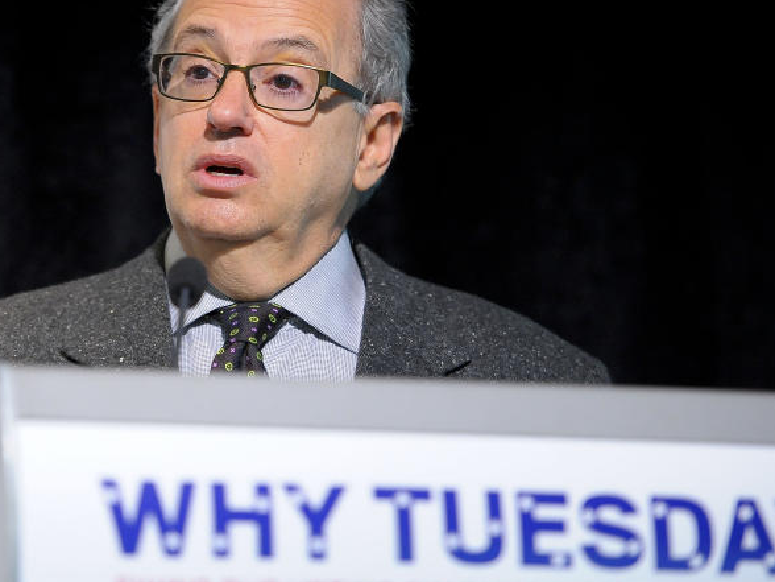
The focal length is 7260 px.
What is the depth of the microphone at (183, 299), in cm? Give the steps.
Opposite edges: (170, 266), (178, 368)
Real size across the view: about 6.9 cm
Size in the image = sqrt((178 - 170)^2 + (368 - 266)^2) = 102 px
Distance = focal length * real size / size in the image = 7260 * 6.9 / 102 = 491.1 cm
